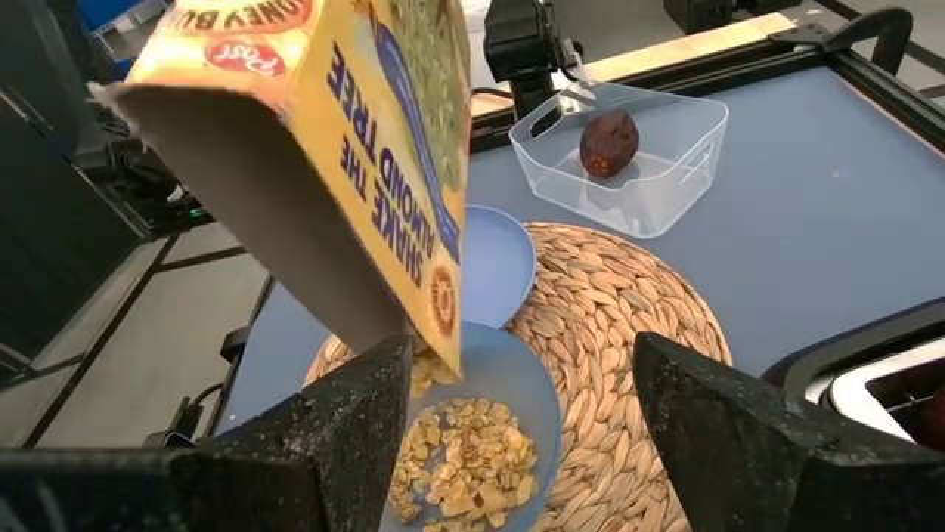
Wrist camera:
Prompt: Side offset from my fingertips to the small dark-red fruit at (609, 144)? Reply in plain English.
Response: Measured sideways from the fingers, the position of the small dark-red fruit at (609, 144) is 13.2 centimetres right.

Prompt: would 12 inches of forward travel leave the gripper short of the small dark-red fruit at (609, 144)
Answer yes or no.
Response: Yes.

